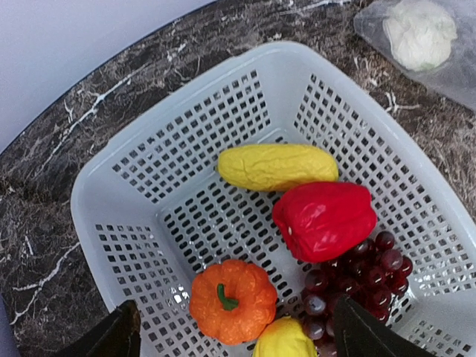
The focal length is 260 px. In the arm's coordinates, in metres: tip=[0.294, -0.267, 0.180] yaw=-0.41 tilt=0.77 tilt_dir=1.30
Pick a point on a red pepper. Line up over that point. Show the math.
Red pepper: at (323, 219)
Going straight down, the gripper lands at: (255, 290)
Gap right in the picture ≈ 0.056 m
Gap up in the picture ≈ 0.054 m
Picture right, in the arm's axes = (cos(yaw), sin(yaw)) = (cos(-0.41), sin(-0.41)) = (0.917, -0.399)
Picture up, in the arm's axes = (-sin(yaw), cos(yaw)) = (0.399, 0.917)
Move = gap right × picture right + gap up × picture up = 0.056 × (0.917, -0.399) + 0.054 × (0.399, 0.917) = (0.073, 0.027) m
Target = tip + move = (0.294, -0.267) + (0.073, 0.027) = (0.367, -0.240) m
Length of the move = √(0.073² + 0.027²) = 0.078 m
Already lined up (within 0.02 m)? 0.078 ≥ 0.02, so no
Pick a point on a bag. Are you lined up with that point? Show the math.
Bag: at (425, 36)
Going straight down, the gripper lands at: (255, 290)
Gap right in the picture ≈ 0.260 m
Gap up in the picture ≈ 0.285 m
Picture right, in the arm's axes = (cos(yaw), sin(yaw)) = (cos(-0.41), sin(-0.41)) = (0.917, -0.399)
Picture up, in the arm's axes = (-sin(yaw), cos(yaw)) = (0.399, 0.917)
Move = gap right × picture right + gap up × picture up = 0.260 × (0.917, -0.399) + 0.285 × (0.399, 0.917) = (0.352, 0.158) m
Target = tip + move = (0.294, -0.267) + (0.352, 0.158) = (0.646, -0.109) m
Length of the move = √(0.352² + 0.158²) = 0.386 m
Lined up (within 0.02 m)? 0.386 ≥ 0.02, so no
